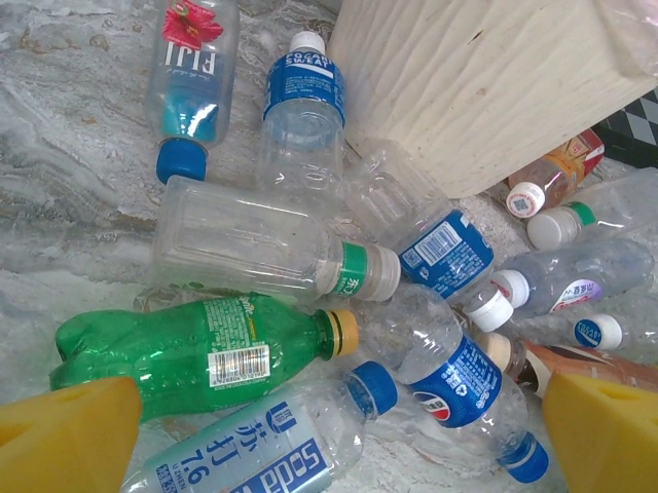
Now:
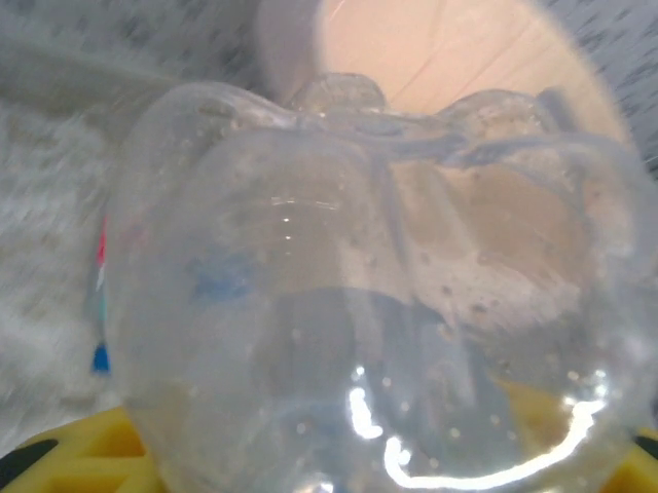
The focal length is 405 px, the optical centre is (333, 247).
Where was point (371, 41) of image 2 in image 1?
out of view
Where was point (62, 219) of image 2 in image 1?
[113, 24]
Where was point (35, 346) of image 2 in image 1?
[82, 154]
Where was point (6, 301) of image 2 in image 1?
[47, 100]
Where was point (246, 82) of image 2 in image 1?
out of view
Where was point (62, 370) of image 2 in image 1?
[116, 185]
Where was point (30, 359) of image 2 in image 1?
[76, 168]
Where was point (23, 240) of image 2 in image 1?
[66, 38]
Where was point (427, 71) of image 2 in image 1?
out of view
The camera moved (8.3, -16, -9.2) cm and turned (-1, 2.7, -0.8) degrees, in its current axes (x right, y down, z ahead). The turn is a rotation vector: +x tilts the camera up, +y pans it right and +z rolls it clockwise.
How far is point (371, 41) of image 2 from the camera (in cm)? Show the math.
Match in image 1: out of view, so can't triangulate
Estimated depth ≈ 34.9 cm
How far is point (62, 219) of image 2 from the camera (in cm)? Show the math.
Match in image 1: (113, 24)
Lens distortion: small
Corrected for the turn = (113, 24) rotated by (1, -2.7, 0.8) degrees = (89, 5)
Disparity in y = 5 - 219 = -214 px
Pixels from centre = 5 - 247 = -242 px
Depth = (focal length · move down - pixels from centre · move ahead) / disparity = (405 · (-16) - (-242) · (-9.2)) / (-214) = (-6480 - 2226.4) / (-214) = -8706.4 / (-214) = 40.7 cm
